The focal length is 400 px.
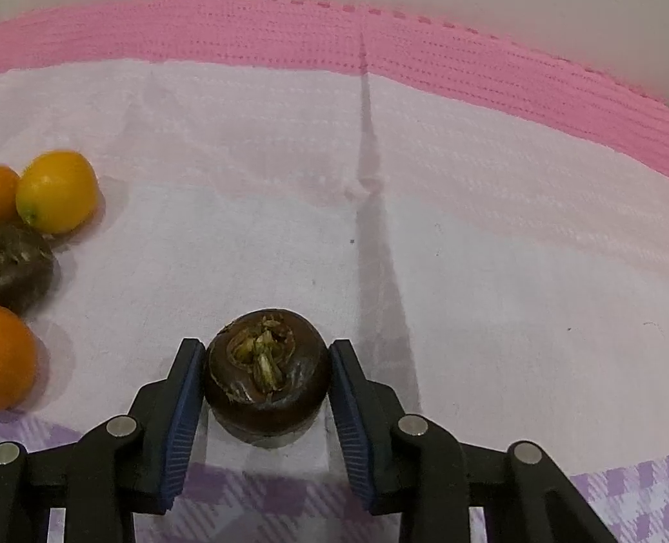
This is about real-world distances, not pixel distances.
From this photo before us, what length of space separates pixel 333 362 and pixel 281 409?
0.066ft

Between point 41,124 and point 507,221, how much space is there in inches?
11.00

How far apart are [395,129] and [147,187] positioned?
0.141 metres

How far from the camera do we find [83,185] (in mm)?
136

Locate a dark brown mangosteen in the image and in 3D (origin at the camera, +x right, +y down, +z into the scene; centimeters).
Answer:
(265,373), at (-1.8, 2.7, 10.1)

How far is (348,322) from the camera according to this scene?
14.7 cm

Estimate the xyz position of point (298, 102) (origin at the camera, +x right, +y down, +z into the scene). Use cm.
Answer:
(-1.9, -10.1, 22.3)

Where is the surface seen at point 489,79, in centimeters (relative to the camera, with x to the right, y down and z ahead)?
(13.7, -15.5, 28.8)

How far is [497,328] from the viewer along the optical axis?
157mm

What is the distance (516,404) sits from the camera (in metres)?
0.140

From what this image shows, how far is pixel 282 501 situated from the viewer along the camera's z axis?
109 millimetres

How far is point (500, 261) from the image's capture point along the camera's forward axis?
0.177m

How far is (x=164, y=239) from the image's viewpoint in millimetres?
155

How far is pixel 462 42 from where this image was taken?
1.047 ft

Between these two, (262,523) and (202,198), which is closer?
(262,523)

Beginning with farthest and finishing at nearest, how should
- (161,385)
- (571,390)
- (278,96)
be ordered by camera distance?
(278,96)
(571,390)
(161,385)

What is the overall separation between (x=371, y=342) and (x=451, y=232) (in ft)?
0.237

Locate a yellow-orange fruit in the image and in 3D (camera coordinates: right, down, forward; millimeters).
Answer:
(57, 193), at (-108, -30, 127)

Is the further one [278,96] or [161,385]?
[278,96]
